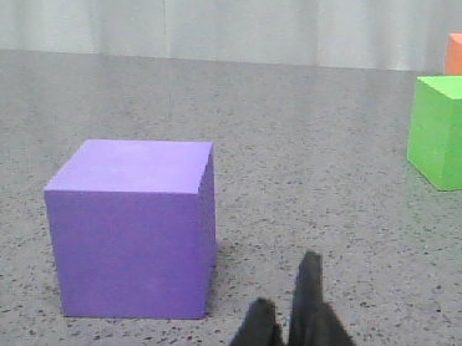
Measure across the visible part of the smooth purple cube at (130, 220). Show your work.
True size ≈ 8.2 cm
Opposite edges: (130, 141), (130, 317)
Size in pixels = 317 - 141 = 176 px
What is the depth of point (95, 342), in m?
0.24
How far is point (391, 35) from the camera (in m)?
0.73
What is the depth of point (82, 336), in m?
0.25
